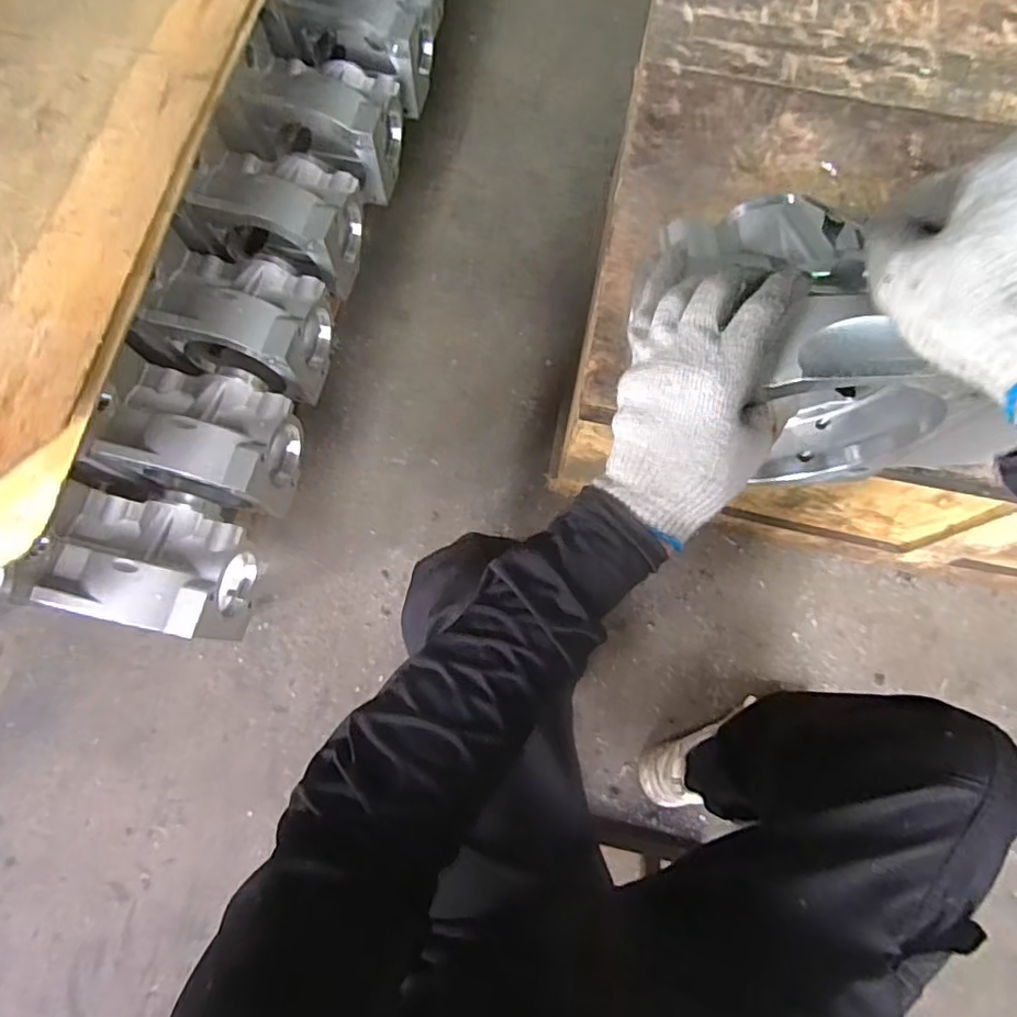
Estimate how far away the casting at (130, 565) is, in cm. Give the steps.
Opposite edges: (53, 547), (253, 591)
Physical span: about 23.2 cm
Span in the image = sqrt((253 - 53)^2 + (591 - 547)^2) = 205 px
Focal length: about 640 px
Depth = focal length * physical span / span in the image = 640 * 23.2 / 205 = 72.4 cm
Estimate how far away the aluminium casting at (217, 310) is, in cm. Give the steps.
Opposite edges: (144, 297), (333, 347)
Physical span: about 24.5 cm
Span in the image = sqrt((333 - 144)^2 + (347 - 297)^2) = 196 px
Depth = focal length * physical span / span in the image = 640 * 24.5 / 196 = 80.0 cm
